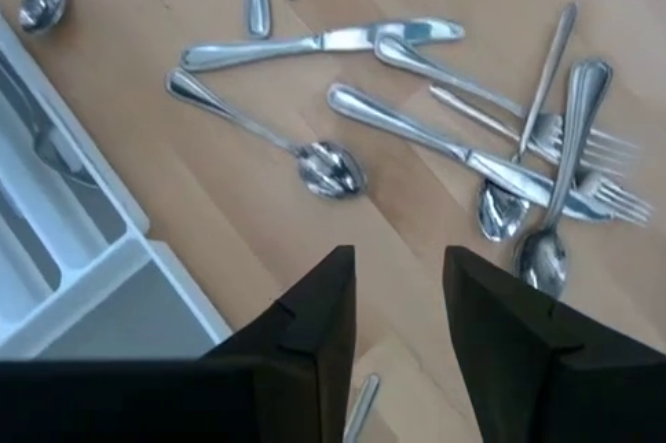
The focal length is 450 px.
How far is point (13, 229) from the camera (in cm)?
35.2
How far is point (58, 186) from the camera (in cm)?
34.4
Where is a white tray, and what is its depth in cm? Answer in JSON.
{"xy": [63, 277], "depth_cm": 30.4}
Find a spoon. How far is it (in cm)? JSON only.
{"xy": [329, 169], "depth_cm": 31.6}
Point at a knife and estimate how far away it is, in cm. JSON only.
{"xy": [421, 30], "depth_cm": 33.1}
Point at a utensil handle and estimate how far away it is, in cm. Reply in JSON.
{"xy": [351, 103], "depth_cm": 33.3}
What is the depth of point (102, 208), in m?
0.347
